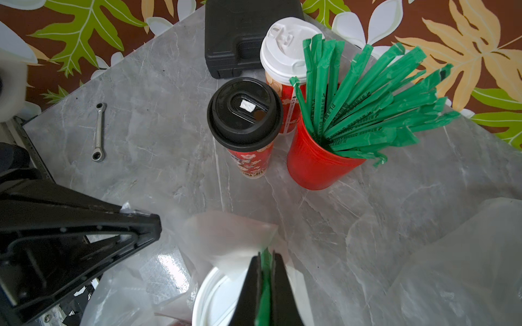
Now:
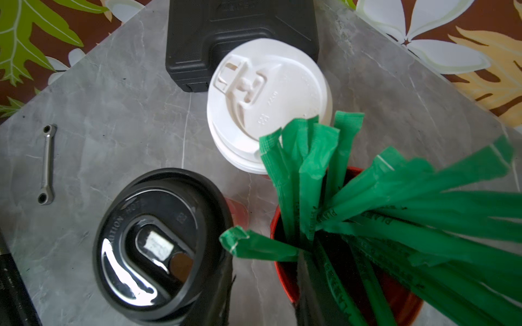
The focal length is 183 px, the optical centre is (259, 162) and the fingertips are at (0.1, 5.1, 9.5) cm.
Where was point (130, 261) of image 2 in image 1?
[234, 111]
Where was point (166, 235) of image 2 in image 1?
[251, 101]
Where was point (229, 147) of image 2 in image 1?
[276, 67]
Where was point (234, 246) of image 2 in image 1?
[295, 84]
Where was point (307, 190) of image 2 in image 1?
[321, 75]
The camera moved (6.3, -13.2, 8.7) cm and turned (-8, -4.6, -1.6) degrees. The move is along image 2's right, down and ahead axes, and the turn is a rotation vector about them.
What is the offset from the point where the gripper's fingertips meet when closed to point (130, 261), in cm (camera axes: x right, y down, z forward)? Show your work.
Same point in image 1: (234, 111)
Lens distortion: small
Corrected for the turn = (234, 111) rotated by (8, 4.6, 1.6) degrees = (250, 82)
Parallax in y = 82 - 261 = -179 px
Pixels from centre = 82 - 162 = -80 px
Depth = (focal length * move down - pixels from centre * move ahead) / parallax = (183 * (-13.2) - (-80) * 8.7) / (-179) = (-2415.6 - (-696)) / (-179) = -1719.6 / (-179) = 9.6 cm
Right of the camera: about -6.8 cm
Down from the camera: about 4.8 cm
Offset = (right, down, depth) - fingertips = (-6.8, 4.8, 9.6) - (0.1, 5.1, 9.5) = (-6.9, -0.3, 0.1) cm
Is that point where the fingertips would close? no
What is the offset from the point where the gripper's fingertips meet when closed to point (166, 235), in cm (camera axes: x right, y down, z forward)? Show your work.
Same point in image 1: (251, 101)
Lens distortion: small
Corrected for the turn = (251, 101) rotated by (8, 4.6, 1.6) degrees = (268, 71)
Parallax in y = 71 - 235 = -164 px
Pixels from centre = 71 - 162 = -91 px
Depth = (focal length * move down - pixels from centre * move ahead) / parallax = (183 * (-13.2) - (-91) * 8.7) / (-164) = (-2415.6 - (-791.7)) / (-164) = -1623.9 / (-164) = 9.9 cm
Right of the camera: about -5.1 cm
Down from the camera: about 3.7 cm
Offset = (right, down, depth) - fingertips = (-5.1, 3.7, 9.9) - (0.1, 5.1, 9.5) = (-5.2, -1.4, 0.4) cm
Is that point where the fingertips would close? no
